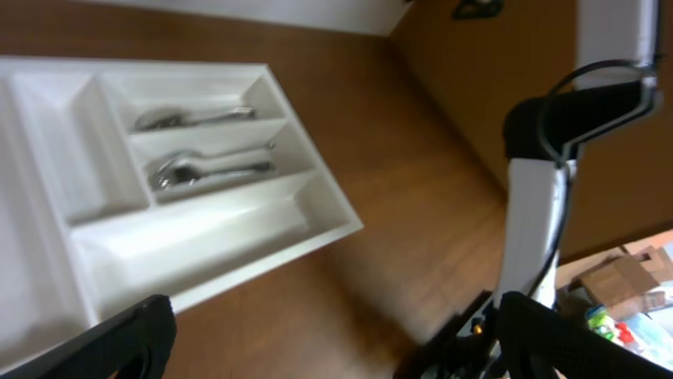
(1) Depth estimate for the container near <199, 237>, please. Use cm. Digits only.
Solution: 42.2
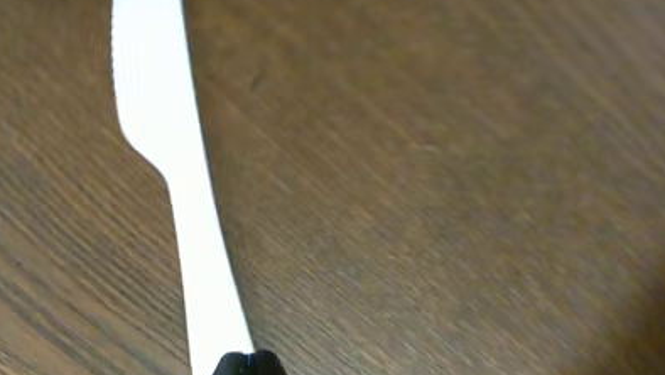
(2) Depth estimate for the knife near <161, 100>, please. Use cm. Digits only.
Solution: 15.5
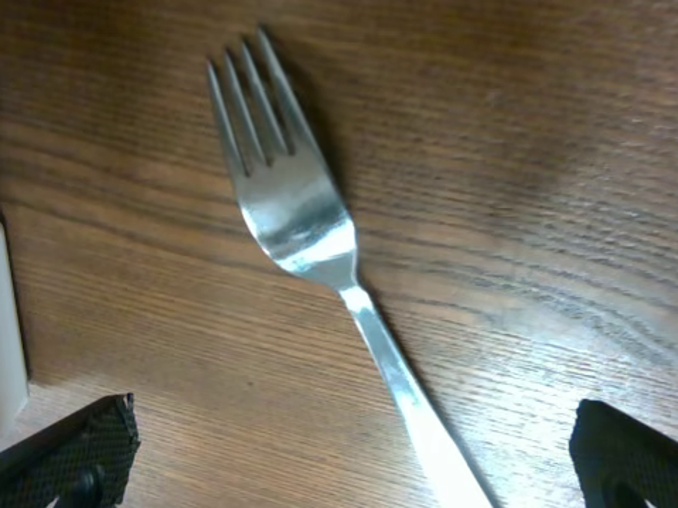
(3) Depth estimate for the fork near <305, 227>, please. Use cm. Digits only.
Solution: 12.6
